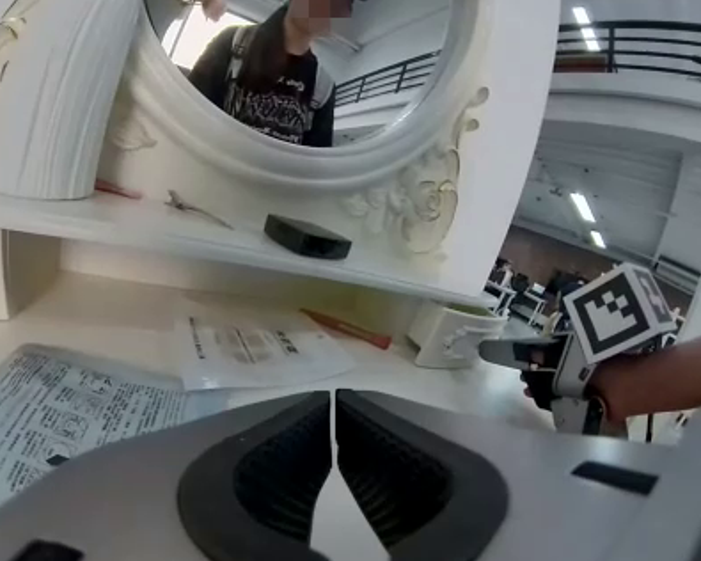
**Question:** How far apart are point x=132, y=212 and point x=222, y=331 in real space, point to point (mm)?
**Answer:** 125 mm

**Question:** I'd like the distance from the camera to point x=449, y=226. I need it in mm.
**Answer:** 451 mm

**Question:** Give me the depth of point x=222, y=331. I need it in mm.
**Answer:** 223 mm

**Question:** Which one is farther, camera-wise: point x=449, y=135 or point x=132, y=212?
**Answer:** Point x=449, y=135

